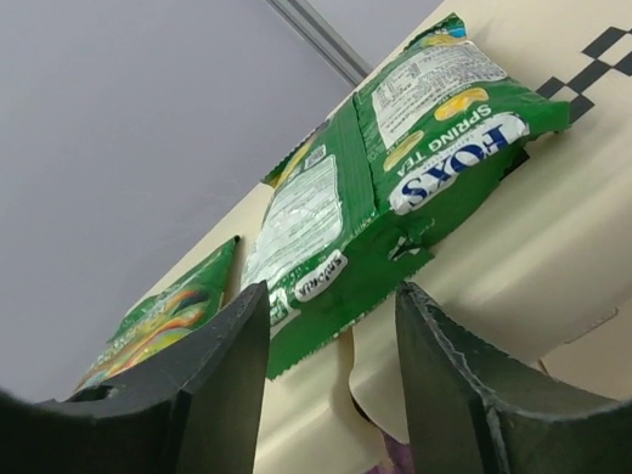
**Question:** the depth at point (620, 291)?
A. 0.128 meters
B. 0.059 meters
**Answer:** A. 0.128 meters

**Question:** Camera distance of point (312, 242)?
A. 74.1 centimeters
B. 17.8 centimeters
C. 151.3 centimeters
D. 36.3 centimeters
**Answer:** B. 17.8 centimeters

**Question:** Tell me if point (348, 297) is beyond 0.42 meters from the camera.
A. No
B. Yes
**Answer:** A. No

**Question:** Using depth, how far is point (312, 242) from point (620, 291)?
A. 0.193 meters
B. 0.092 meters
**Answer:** B. 0.092 meters

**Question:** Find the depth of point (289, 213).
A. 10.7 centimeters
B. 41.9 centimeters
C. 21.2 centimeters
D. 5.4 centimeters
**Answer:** C. 21.2 centimeters

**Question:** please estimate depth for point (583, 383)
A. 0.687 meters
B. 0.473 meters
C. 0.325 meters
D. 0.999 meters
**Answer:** C. 0.325 meters

